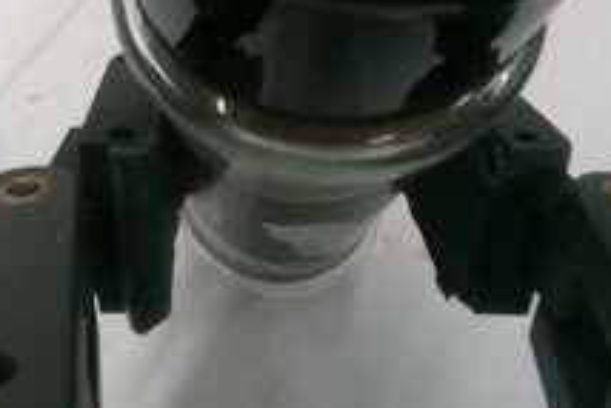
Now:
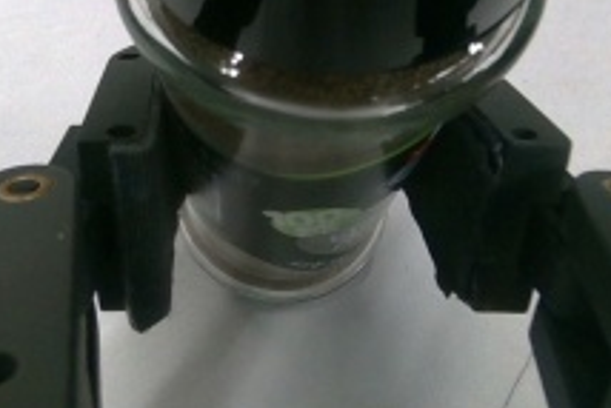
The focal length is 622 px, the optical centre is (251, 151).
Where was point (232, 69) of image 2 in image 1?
moved
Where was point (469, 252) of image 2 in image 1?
on the gripper
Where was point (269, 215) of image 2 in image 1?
on the gripper
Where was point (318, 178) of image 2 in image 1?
on the gripper
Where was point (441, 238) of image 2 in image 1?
on the gripper
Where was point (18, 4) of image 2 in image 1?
out of view
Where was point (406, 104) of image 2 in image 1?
on the gripper
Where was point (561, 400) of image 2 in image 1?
on the gripper
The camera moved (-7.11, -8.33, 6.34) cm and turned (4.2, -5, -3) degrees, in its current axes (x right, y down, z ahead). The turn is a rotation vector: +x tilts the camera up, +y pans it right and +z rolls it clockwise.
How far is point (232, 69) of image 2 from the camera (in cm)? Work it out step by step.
Same point in image 1: it moved, so can't triangulate
Depth ≈ 4.7 cm
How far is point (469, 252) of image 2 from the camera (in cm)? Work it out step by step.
Same point in image 1: it moves with the camera, so can't triangulate
Depth ≈ 6.6 cm
